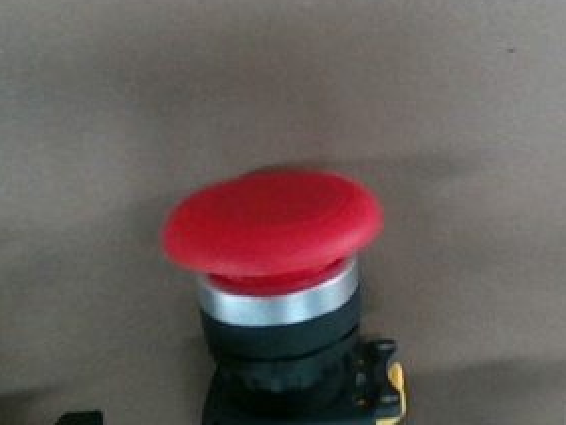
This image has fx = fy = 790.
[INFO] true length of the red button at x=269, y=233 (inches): 1.5
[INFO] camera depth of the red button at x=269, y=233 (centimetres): 13.8
